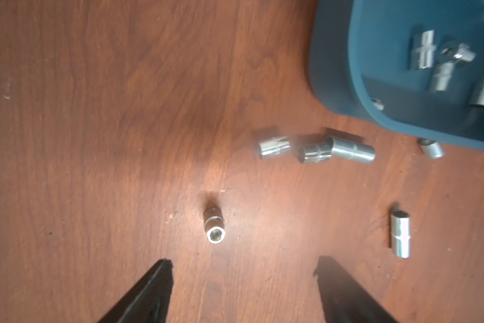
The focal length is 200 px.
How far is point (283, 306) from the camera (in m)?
0.213
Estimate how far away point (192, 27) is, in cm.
14.7
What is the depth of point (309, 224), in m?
0.202
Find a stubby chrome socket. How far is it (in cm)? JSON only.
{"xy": [399, 216], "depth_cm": 21.5}
